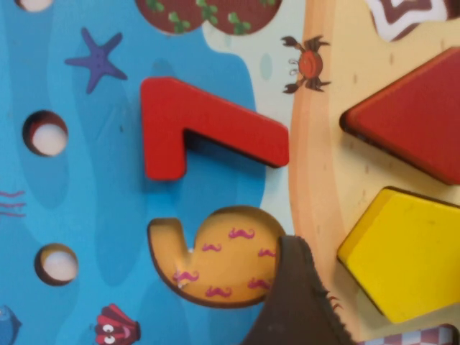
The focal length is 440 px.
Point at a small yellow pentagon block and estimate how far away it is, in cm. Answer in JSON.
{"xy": [399, 251], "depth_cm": 11.9}
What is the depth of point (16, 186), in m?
0.13
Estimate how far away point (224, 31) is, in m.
0.12
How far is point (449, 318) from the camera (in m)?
0.13
